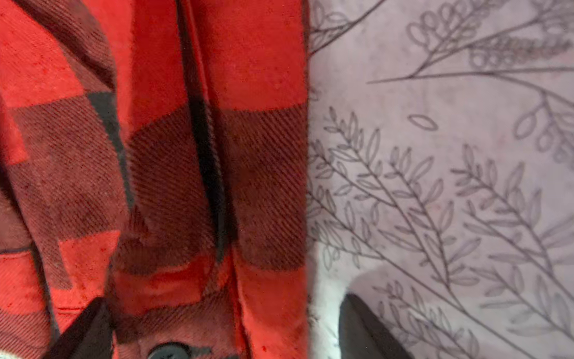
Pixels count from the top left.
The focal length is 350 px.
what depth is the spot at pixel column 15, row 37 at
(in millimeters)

around 80 millimeters

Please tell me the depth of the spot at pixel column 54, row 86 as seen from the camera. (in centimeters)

around 8.4 centimeters

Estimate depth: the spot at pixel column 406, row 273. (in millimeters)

around 98 millimeters

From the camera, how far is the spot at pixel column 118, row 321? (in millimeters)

around 95 millimeters

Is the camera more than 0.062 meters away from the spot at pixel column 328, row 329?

yes

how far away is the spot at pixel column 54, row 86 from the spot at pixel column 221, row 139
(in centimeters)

around 4.9 centimeters

